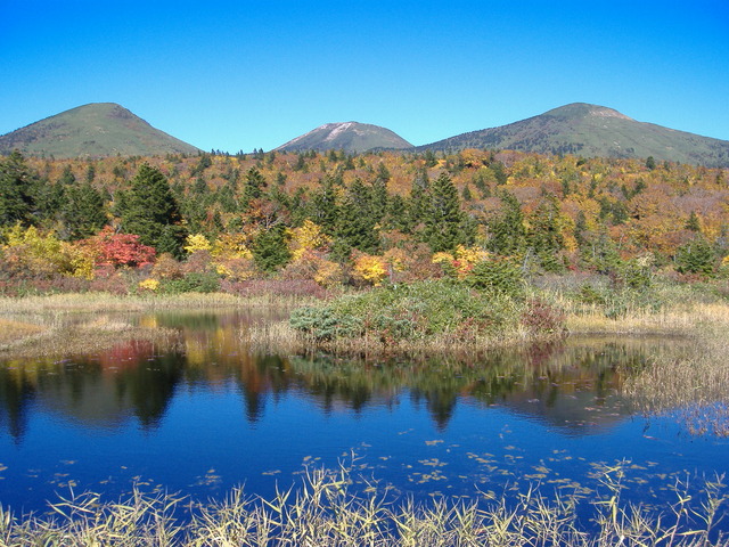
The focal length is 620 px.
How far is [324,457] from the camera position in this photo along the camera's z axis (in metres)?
10.6

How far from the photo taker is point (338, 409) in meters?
13.8

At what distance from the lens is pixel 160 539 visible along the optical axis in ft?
20.7

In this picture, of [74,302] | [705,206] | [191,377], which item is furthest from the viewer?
[705,206]

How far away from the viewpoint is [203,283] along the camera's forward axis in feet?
133

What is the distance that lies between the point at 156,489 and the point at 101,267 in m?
36.8

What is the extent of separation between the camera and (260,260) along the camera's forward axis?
4403 centimetres

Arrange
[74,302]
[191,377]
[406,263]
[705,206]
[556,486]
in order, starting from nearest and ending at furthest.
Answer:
[556,486] < [191,377] < [74,302] < [406,263] < [705,206]

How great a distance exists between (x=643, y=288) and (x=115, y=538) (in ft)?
82.1

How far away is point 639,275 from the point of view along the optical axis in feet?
90.0

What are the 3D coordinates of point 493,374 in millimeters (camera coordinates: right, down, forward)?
(3536, 2757, 17062)

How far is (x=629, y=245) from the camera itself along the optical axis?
179 feet

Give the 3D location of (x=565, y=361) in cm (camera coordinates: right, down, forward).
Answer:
(598, 262, 1855)

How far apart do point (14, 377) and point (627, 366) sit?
16.6 m

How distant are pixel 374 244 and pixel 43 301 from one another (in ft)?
80.8

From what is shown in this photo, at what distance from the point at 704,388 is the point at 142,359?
15472 mm

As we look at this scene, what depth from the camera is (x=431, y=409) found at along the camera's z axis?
13.8 metres

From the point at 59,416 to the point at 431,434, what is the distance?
303 inches

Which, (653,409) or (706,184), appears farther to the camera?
(706,184)

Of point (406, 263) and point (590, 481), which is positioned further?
point (406, 263)

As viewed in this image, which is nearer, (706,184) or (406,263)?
(406,263)

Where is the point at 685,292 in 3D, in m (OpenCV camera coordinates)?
(14.09, 0.83, 27.42)

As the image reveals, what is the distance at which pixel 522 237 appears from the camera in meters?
50.3
